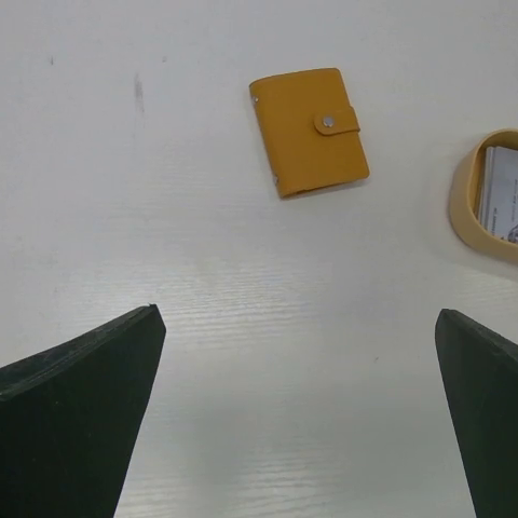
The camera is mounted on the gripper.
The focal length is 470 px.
### Tell me how wide the card holder at <307, 116> is. I need it in mm. Just the number.
81

### What's the camera's distance to the card holder at <307, 116>? I need it in mm. Just the number.
393

